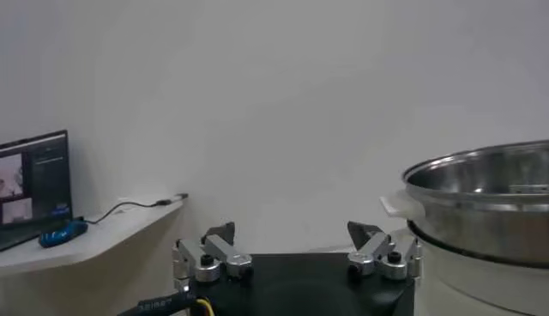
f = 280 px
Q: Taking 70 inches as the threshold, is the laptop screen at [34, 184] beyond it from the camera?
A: no
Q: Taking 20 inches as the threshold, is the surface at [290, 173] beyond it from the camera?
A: yes
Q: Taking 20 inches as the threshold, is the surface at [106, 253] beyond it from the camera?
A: yes
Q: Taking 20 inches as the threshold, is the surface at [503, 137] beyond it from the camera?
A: yes
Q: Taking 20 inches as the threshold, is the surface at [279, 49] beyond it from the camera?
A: yes
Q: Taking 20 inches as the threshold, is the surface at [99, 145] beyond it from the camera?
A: yes
